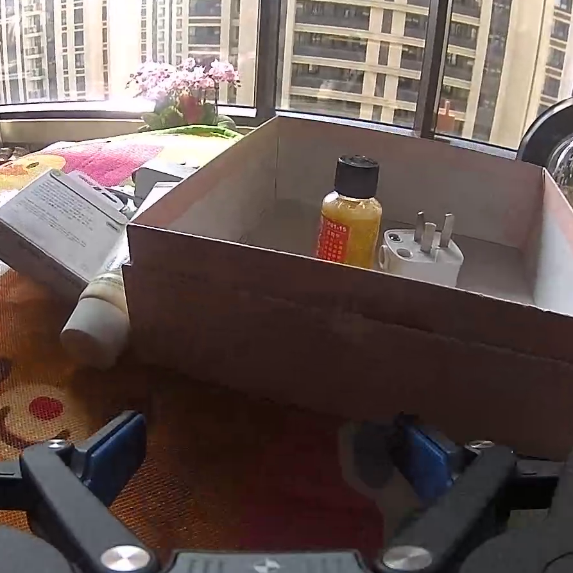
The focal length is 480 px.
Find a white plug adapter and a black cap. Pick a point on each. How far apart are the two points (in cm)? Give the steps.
White plug adapter: at (420, 254), depth ≈ 26.2 cm
Black cap: at (357, 178), depth ≈ 21.7 cm
Gap in the image plane ≈ 5.4 cm
Depth gap = 26.2 - 21.7 = 4.5 cm
Straight-line distance = sqrt(gap in the image plane^2 + depth gap^2) = sqrt(5.4^2 + 4.5^2) = 7.0 cm
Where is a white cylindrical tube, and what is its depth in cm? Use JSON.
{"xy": [93, 322], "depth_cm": 20.0}
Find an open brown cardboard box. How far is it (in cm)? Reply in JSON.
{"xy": [378, 313], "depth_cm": 16.4}
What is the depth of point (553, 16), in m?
1.48
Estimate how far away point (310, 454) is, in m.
0.18
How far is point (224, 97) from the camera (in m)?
1.94
